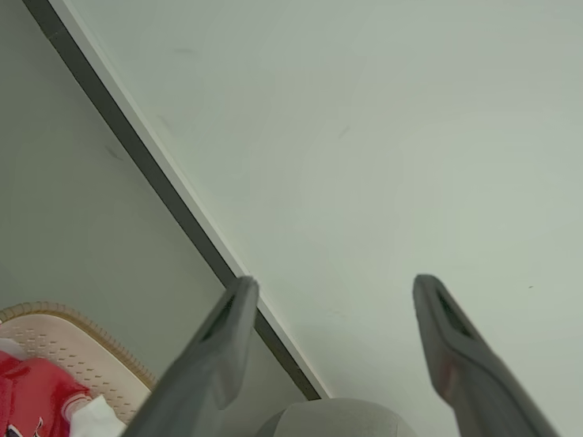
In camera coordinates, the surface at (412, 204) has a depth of 66.4 cm.
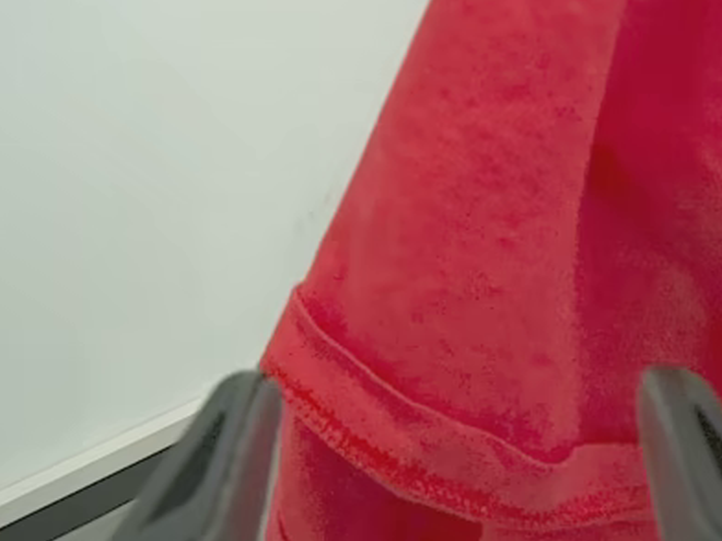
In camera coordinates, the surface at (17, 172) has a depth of 63.8 cm.
